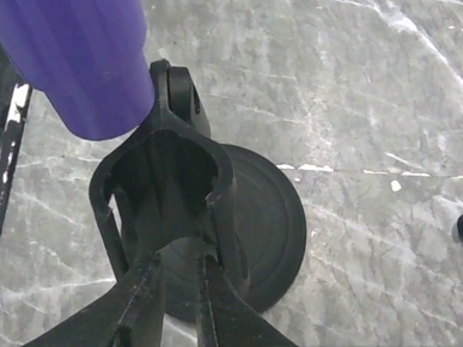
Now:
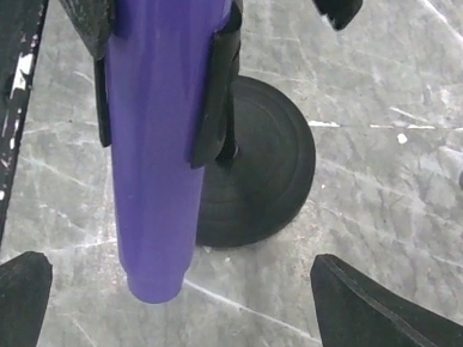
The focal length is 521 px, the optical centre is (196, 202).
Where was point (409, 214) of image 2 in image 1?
[399, 266]
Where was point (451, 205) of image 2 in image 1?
[442, 257]
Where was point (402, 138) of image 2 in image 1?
[396, 185]
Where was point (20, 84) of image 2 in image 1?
[15, 116]
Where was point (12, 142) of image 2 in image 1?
[5, 176]
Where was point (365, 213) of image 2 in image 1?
[354, 262]
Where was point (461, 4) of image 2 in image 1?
out of view
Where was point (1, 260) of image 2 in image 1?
out of view
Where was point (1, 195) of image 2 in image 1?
out of view
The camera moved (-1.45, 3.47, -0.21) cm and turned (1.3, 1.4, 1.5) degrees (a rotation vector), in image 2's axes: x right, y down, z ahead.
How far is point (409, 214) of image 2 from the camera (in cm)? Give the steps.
Match in image 1: (399, 266)
Lens distortion: small
With the camera's turn undone = (399, 266) rotated by (-1.3, -1.4, -1.5) degrees = (387, 272)
Parallax in y = 272 - 214 = 58 px
Pixels from centre = 272 - 202 = 70 px
Depth = (focal length · move down - pixels from centre · move ahead) / parallax = (521 · 3.47 - 70 · (-0.21)) / 58 = (1807.87 - (-14.7)) / 58 = 1822.57 / 58 = 31.4 cm
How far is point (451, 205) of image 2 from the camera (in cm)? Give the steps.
Match in image 1: (442, 257)
Lens distortion: small
With the camera's turn undone = (442, 257) rotated by (-1.3, -1.4, -1.5) degrees = (429, 262)
Parallax in y = 262 - 205 = 57 px
Pixels from centre = 262 - 202 = 60 px
Depth = (focal length · move down - pixels from centre · move ahead) / parallax = (521 · 3.47 - 60 · (-0.21)) / 57 = (1807.87 - (-12.6)) / 57 = 1820.47 / 57 = 31.9 cm
